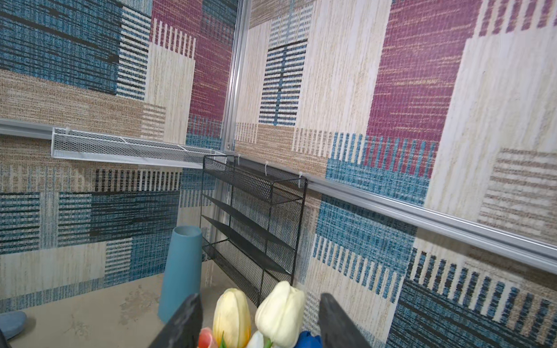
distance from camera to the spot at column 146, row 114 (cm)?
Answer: 64.7 cm.
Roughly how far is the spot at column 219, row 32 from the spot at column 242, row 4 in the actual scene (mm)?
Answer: 127 mm.
